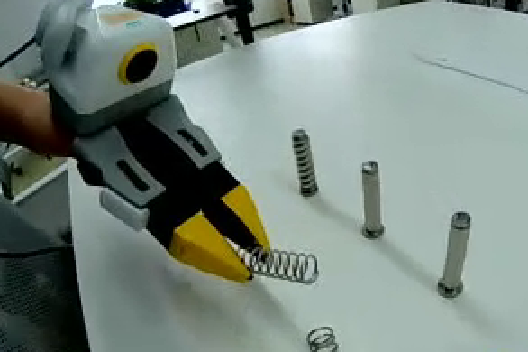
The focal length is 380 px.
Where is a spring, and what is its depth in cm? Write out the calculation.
Pixel: (267, 262)
Edge pixels: (242, 261), (318, 270)
Size in pixels = sqrt((318 - 242)^2 + (270 - 261)^2) = 77 px
True size ≈ 4.3 cm
Distance = focal length * true size / size in pixels = 380 * 4.3 / 77 = 21.2 cm
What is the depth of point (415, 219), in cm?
28.1
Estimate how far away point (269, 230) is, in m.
0.302
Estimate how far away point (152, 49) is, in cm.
19.7
